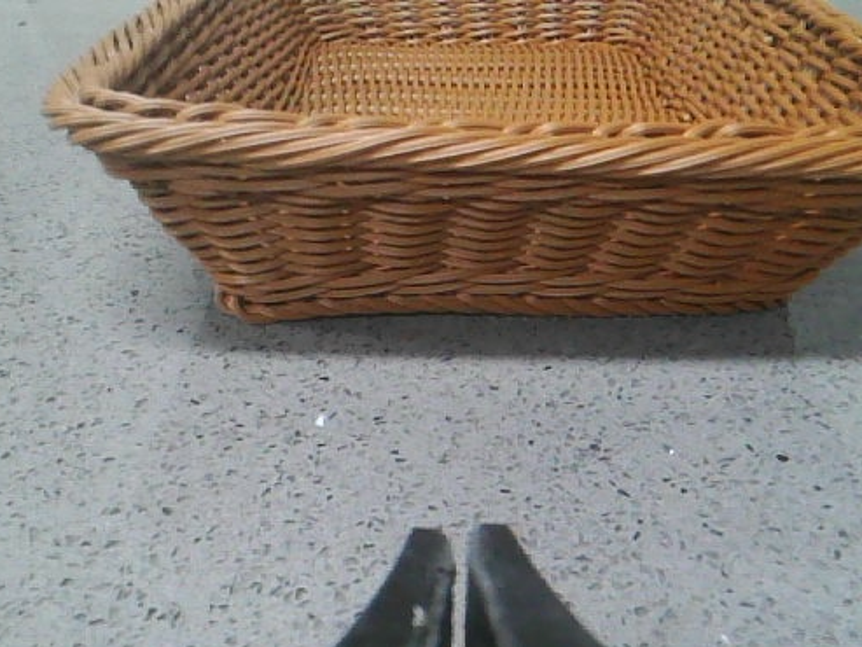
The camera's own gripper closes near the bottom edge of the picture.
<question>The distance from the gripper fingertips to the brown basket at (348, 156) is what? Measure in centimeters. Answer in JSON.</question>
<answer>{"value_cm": 11.5}</answer>
